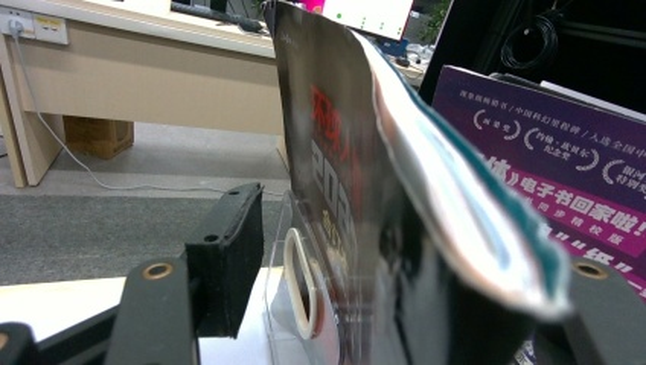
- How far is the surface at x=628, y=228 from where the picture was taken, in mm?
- The depth is 177 millimetres.
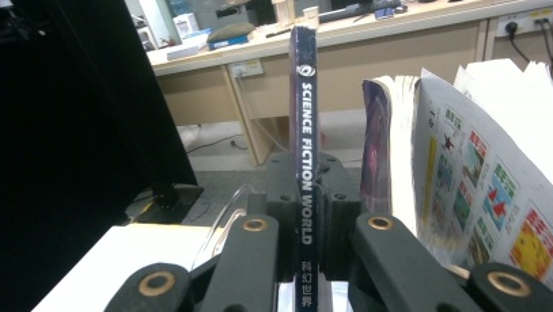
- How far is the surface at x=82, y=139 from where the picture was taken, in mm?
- The depth is 1372 millimetres.
